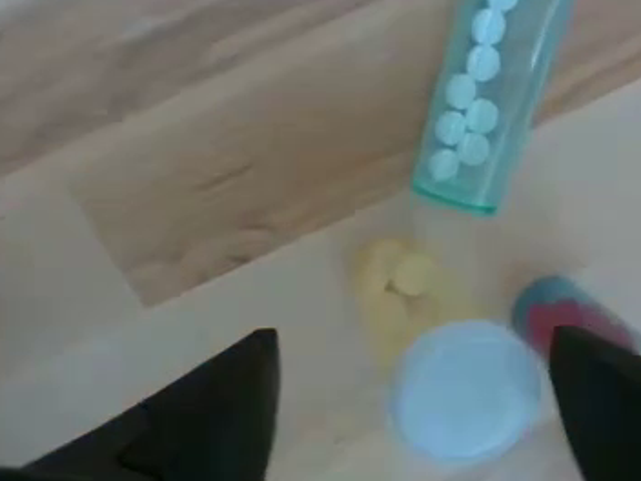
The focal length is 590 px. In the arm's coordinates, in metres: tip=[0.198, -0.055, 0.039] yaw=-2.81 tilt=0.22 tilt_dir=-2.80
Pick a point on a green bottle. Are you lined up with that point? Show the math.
Green bottle: at (498, 73)
Going straight down, the gripper lands at: (359, 262)
Gap right in the image ≈ 0.030 m
Gap up in the image ≈ 0.047 m
Image right, in the arm's axes = (cos(yaw), sin(yaw)) = (cos(-2.81), sin(-2.81)) = (-0.946, -0.326)
Image up, in the arm's axes = (-sin(yaw), cos(yaw)) = (0.326, -0.946)
Move = gap right · image right + gap up · image up = 0.030 · (-0.946, -0.326) + 0.047 · (0.326, -0.946) = (-0.013, -0.054) m
Target = tip + move = (0.198, -0.055) + (-0.013, -0.054) = (0.185, -0.109) m
Length of the move = √((-0.013)² + (-0.054)²) = 0.056 m
Lined up (within 0.02 m)? 0.056 ≥ 0.02, so no
